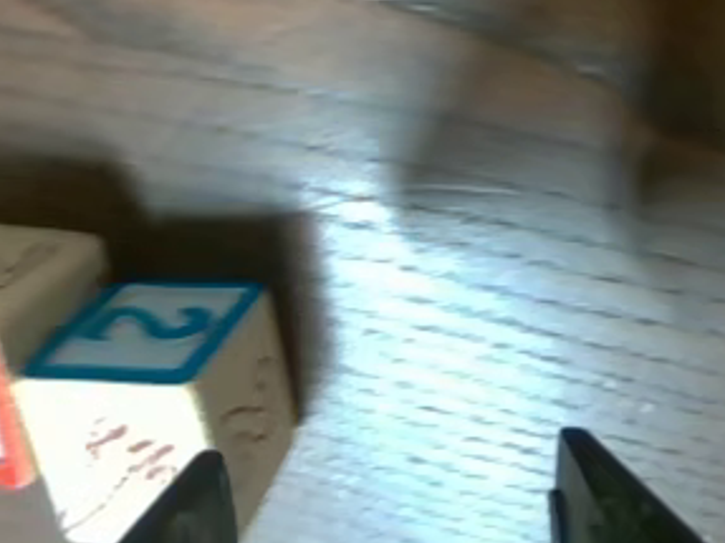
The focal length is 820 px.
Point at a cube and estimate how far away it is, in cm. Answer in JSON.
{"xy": [152, 387], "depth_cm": 11.0}
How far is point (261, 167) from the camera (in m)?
0.126
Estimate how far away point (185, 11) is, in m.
0.119
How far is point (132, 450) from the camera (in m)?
0.115
